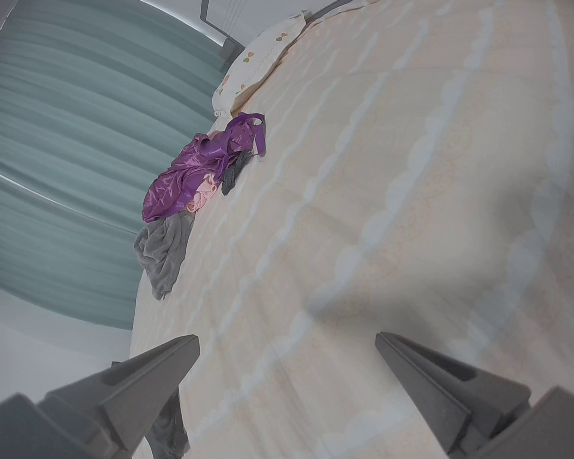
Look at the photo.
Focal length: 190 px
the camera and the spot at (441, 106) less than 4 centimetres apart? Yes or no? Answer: No
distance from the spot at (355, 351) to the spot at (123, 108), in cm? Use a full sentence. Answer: The real-world distance between the spot at (355, 351) and the spot at (123, 108) is approximately 176.6 centimetres.
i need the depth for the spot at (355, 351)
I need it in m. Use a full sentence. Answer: Relative to the camera, the spot at (355, 351) sits at a depth of 0.093 metres.
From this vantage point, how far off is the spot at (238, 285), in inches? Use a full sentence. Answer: The estimated depth of the spot at (238, 285) from the camera is 8.0 inches.
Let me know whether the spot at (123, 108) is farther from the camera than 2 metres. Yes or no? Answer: No
